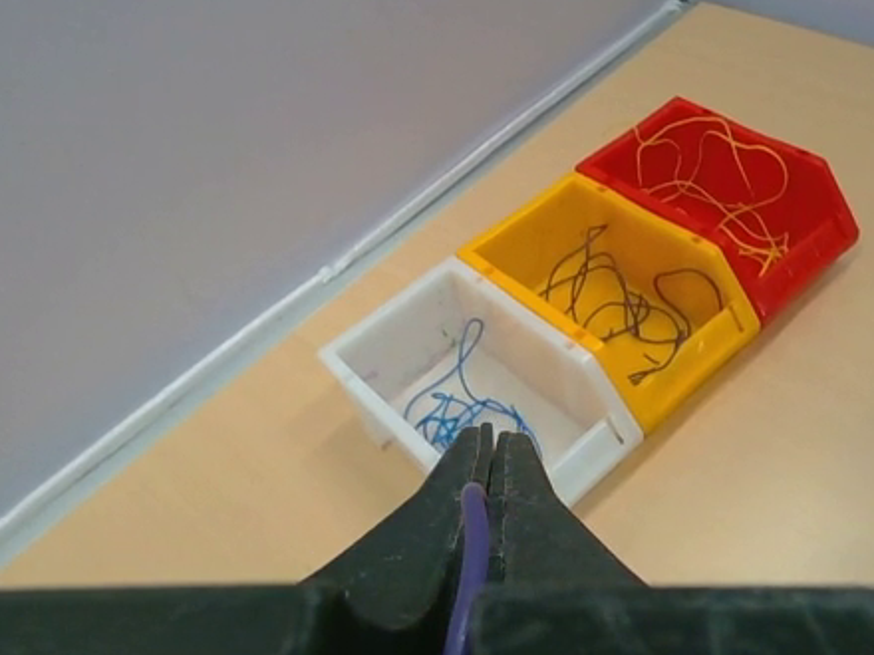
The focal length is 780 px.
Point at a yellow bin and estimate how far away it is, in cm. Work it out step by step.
Pixel: (632, 286)
Endpoints: (534, 201), (713, 370)
Apparent size = √((713 - 534)² + (370 - 201)²) = 246 px
Real size ≈ 18.0 cm
Distance from the camera = focal length · real size / apparent size = 780 · 18.0 / 246 = 57.1 cm
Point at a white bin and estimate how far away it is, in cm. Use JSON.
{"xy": [523, 366], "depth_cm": 55.1}
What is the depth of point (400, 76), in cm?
64.8
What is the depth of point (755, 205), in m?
0.62
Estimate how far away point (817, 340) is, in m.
0.56
